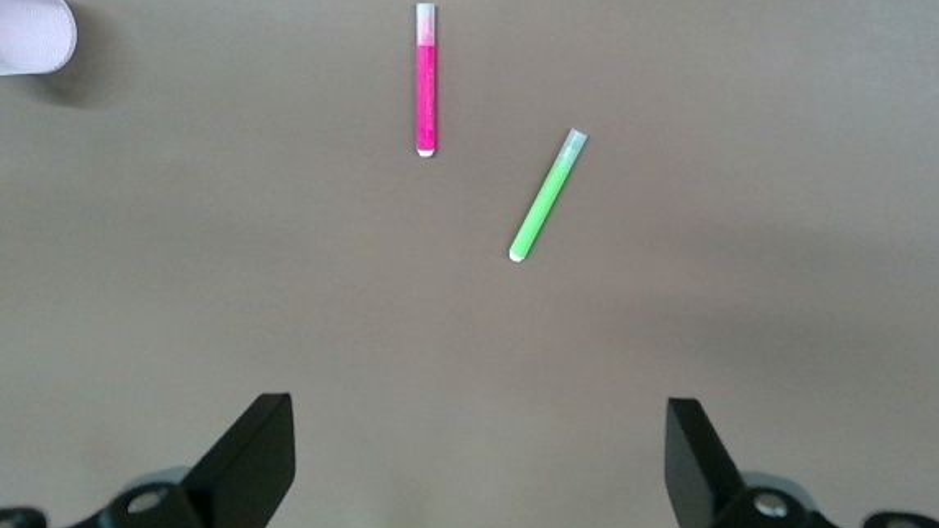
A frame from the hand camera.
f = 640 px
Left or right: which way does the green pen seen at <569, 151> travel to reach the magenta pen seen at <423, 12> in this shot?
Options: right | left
left
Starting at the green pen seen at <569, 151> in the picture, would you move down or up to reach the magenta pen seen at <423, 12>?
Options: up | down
up
